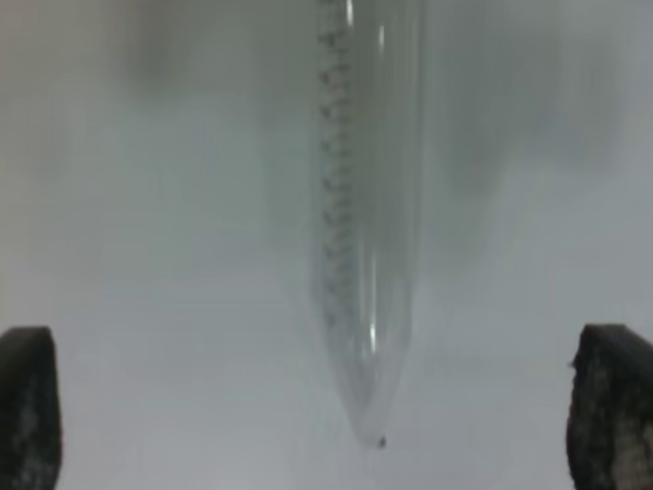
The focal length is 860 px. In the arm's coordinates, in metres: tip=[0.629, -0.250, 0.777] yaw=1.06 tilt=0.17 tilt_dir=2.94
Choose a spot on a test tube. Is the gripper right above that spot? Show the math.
Test tube: at (367, 106)
Going straight down, the gripper lands at: (316, 275)
Error right in the image ≈ 0.008 m
Error up in the image ≈ 0.033 m
Image right, in the arm's axes = (cos(yaw), sin(yaw)) = (cos(1.06), sin(1.06)) = (0.489, 0.872)
Image up, in the arm's axes = (-sin(yaw), cos(yaw)) = (-0.872, 0.489)
Move = error right × image right + error up × image up = 0.008 × (0.489, 0.872) + 0.033 × (-0.872, 0.489) = (-0.025, 0.023) m
Target = tip + move = (0.629, -0.250) + (-0.025, 0.023) = (0.604, -0.227) m
Length of the move = √((-0.025)² + 0.023²) = 0.034 m
Lined up (within 0.02 m)? 0.034 ≥ 0.02, so no
